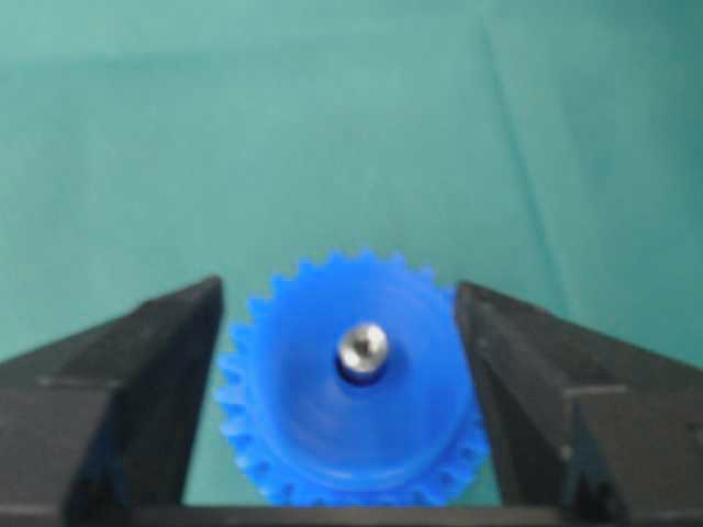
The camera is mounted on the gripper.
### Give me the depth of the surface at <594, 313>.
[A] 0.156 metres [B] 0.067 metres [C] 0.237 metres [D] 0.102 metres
C

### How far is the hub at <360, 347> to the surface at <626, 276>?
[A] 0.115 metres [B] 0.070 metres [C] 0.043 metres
A

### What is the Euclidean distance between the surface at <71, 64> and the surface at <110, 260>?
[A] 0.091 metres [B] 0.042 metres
A

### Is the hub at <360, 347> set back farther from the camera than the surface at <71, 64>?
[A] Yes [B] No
B

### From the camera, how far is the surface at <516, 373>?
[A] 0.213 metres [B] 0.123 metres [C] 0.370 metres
B

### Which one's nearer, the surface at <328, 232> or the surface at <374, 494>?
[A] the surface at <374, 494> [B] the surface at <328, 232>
A

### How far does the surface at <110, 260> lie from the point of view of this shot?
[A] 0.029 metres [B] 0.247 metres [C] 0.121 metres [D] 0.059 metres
B

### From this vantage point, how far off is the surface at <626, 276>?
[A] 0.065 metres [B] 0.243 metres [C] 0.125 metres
B

